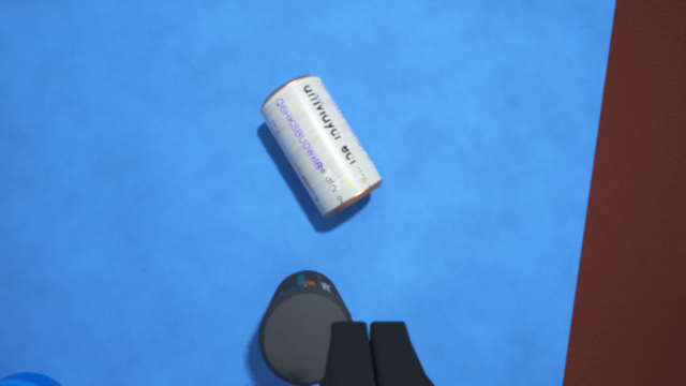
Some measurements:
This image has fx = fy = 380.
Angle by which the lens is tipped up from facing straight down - 8°
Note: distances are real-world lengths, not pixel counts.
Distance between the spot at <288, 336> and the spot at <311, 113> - 0.182m
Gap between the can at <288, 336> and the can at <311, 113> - 0.053m
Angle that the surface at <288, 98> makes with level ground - 12°
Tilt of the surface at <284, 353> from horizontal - 0°
